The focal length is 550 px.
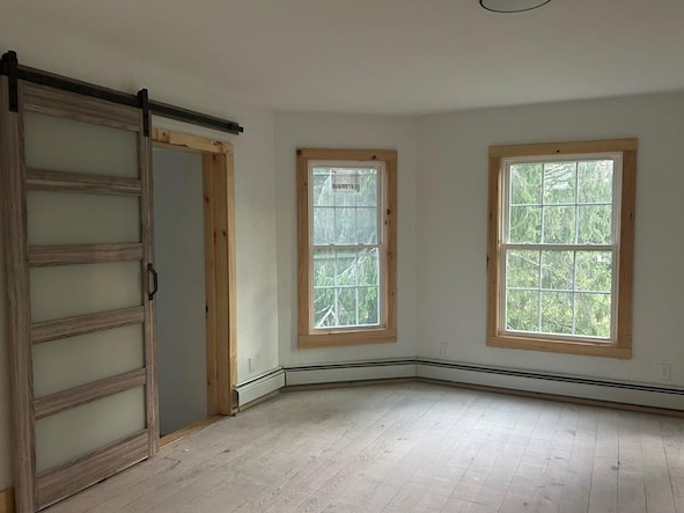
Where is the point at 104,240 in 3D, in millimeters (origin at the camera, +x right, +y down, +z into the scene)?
(-1335, -91, 3122)

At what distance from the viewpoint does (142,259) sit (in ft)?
11.0

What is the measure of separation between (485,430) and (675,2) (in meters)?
2.78

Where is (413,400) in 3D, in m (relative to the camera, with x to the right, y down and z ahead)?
(0.60, 1.19, 4.56)

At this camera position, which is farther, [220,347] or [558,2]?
[220,347]

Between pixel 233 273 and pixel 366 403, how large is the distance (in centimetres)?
150

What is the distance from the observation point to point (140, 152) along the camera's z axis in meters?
3.30

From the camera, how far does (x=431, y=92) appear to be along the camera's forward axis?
412 centimetres

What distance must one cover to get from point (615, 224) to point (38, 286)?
158 inches

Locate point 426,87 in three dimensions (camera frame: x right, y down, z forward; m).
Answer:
(0.61, -1.21, 3.98)

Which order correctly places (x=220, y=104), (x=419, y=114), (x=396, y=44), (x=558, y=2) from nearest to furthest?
(x=558, y=2) < (x=396, y=44) < (x=220, y=104) < (x=419, y=114)

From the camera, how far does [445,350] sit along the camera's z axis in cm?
503

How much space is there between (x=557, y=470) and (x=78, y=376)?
2749 millimetres

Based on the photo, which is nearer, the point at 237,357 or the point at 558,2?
the point at 558,2

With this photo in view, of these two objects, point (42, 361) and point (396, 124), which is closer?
point (42, 361)

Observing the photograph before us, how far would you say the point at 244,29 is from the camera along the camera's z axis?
2803 millimetres

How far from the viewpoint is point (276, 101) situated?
4387mm

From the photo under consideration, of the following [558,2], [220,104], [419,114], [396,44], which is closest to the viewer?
[558,2]

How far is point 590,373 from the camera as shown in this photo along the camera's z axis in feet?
14.6

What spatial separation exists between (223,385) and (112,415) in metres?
1.12

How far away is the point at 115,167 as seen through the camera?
3173mm

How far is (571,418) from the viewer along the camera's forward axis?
13.4 feet

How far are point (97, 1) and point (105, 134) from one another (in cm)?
81
